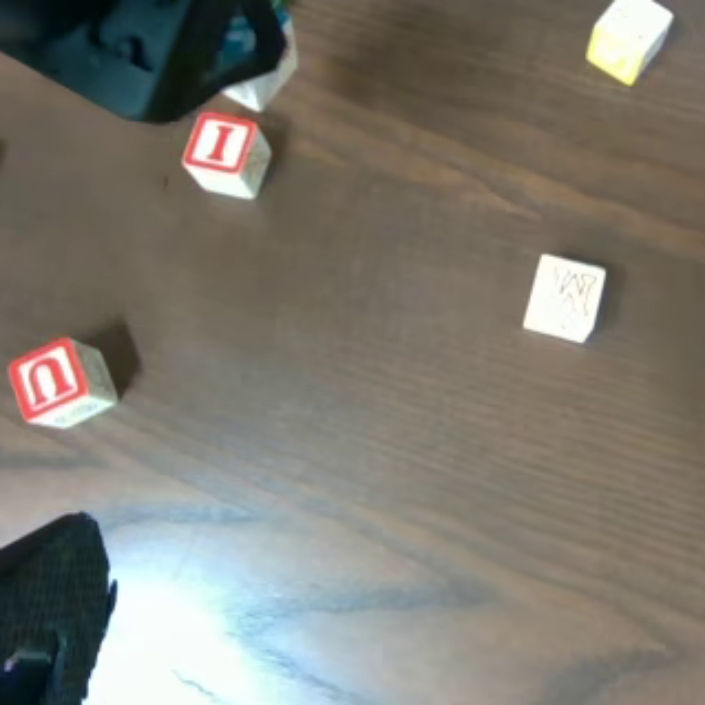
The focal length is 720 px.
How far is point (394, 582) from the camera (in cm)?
32.2
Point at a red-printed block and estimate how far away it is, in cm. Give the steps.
Pixel: (228, 151)
Edges: (188, 142), (266, 168)
Span in pixels = sqrt((266 - 188)^2 + (168 - 142)^2) = 82 px
True span: about 3.9 cm
Distance = focal length * true span / span in pixels = 720 * 3.9 / 82 = 34.2 cm
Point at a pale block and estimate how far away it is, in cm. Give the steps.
Pixel: (569, 286)
Edges: (556, 334), (574, 262)
Span in pixels = sqrt((574 - 556)^2 + (334 - 262)^2) = 74 px
True span: about 3.4 cm
Distance = focal length * true span / span in pixels = 720 * 3.4 / 74 = 33.1 cm
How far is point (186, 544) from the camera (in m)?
0.33
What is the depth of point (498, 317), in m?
0.35
